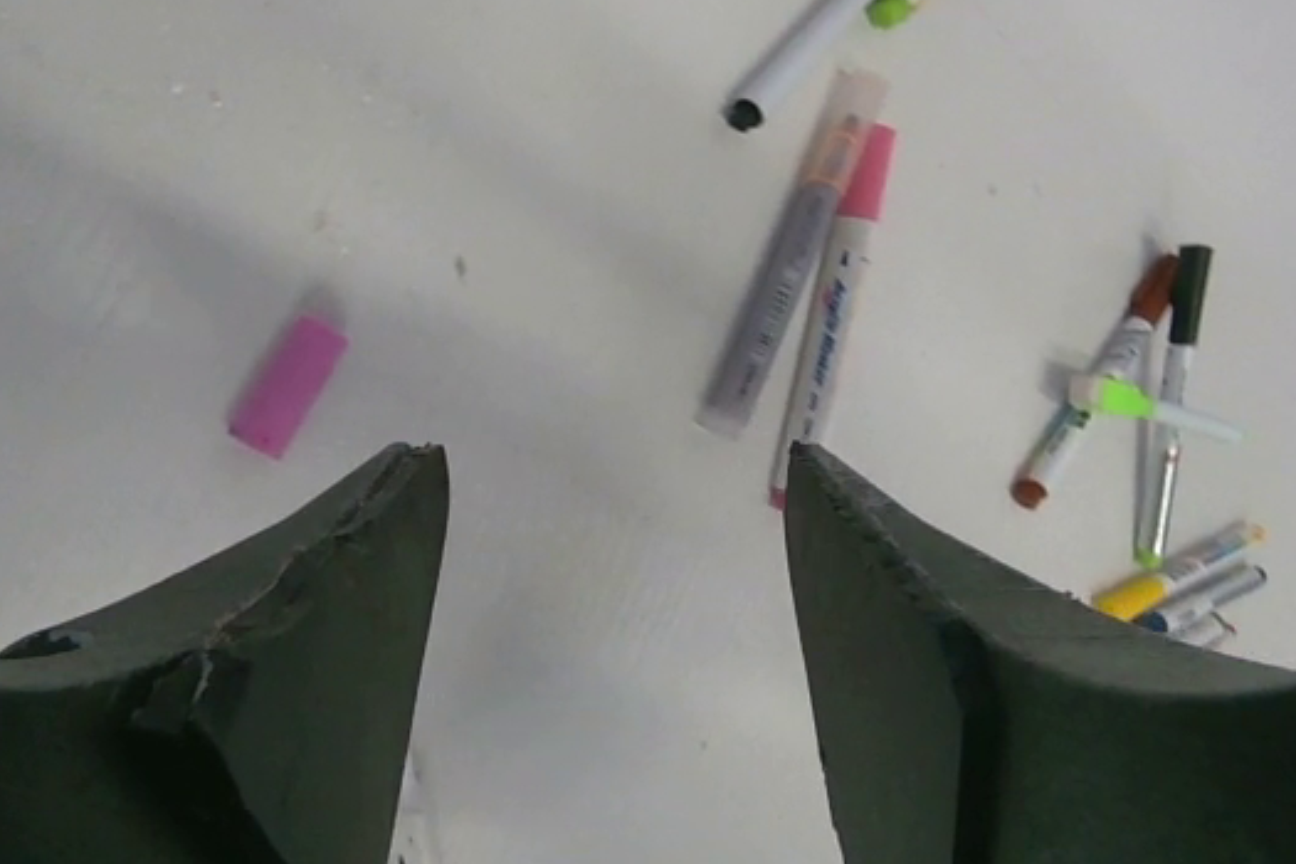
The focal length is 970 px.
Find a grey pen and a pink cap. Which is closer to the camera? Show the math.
Grey pen: pixel (1188, 292), depth ≈ 39.2 cm
Pink cap: pixel (865, 193), depth ≈ 29.5 cm
Comparison: 29.5 < 39.2
Closer: pink cap
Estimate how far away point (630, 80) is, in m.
0.254
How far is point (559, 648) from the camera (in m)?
0.256
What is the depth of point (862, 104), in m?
0.292
